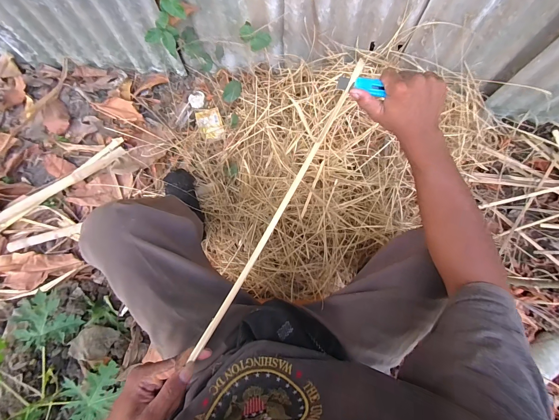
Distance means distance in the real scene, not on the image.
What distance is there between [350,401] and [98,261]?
402mm

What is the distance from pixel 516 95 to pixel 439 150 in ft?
2.318

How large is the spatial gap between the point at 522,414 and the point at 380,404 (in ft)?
0.453

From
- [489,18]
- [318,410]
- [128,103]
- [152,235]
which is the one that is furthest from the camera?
[128,103]

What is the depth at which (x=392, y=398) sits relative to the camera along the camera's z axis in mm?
315

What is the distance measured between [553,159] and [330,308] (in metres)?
0.906

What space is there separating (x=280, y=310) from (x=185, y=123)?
72.6cm

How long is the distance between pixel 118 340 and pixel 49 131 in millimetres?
766

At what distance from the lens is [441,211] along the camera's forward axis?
0.378m

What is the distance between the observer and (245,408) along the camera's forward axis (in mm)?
396

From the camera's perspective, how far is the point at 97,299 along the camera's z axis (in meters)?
0.808

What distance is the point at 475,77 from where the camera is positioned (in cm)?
81.6

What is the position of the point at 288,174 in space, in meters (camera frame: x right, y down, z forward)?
(0.026, -0.102, 0.784)

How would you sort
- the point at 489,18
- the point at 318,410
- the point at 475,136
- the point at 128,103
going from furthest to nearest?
1. the point at 128,103
2. the point at 475,136
3. the point at 489,18
4. the point at 318,410

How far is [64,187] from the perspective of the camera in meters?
0.897

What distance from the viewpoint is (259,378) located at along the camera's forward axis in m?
0.426

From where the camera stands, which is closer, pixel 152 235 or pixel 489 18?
pixel 152 235

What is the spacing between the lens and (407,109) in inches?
14.60

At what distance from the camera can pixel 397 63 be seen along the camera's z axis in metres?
0.821

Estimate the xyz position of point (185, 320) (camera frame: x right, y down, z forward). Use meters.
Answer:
(-0.153, 0.179, 0.441)

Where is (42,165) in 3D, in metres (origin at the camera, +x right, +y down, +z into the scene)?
(-0.823, -0.154, 0.940)
